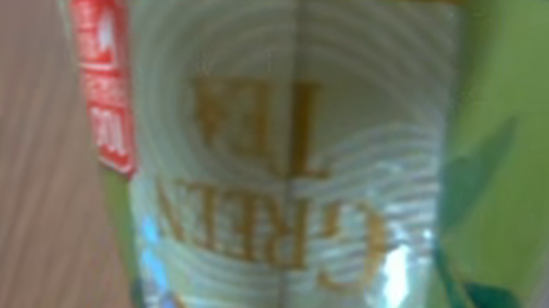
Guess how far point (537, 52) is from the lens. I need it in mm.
144 mm

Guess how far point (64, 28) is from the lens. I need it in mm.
229 mm

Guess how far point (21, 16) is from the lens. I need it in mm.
232 mm

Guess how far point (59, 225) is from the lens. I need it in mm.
242 mm

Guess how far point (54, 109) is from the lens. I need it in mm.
235 mm

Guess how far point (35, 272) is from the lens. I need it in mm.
247 mm

